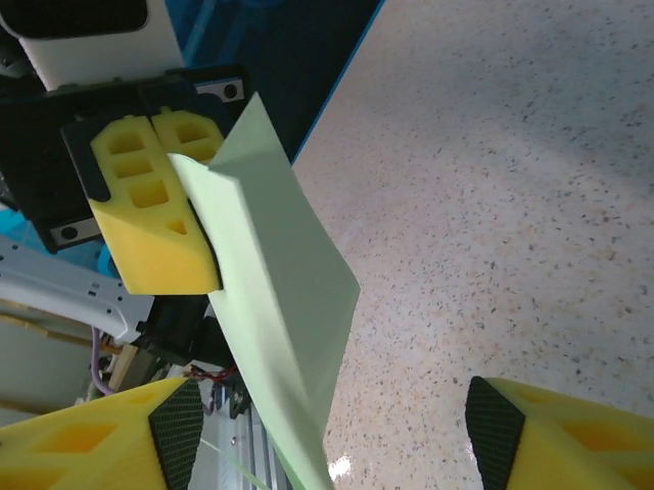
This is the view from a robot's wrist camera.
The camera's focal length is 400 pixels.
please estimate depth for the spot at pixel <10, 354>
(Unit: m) I'd estimate 2.339 meters.
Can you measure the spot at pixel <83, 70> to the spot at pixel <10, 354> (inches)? Around 114.9 inches.
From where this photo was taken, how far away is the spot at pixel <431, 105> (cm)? The depth is 38.7 centimeters.
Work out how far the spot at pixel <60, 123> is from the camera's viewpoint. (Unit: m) About 0.138 meters from the camera.
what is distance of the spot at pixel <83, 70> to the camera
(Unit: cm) 14.1 centimeters, roughly.
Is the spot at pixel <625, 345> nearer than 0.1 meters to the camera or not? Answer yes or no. No
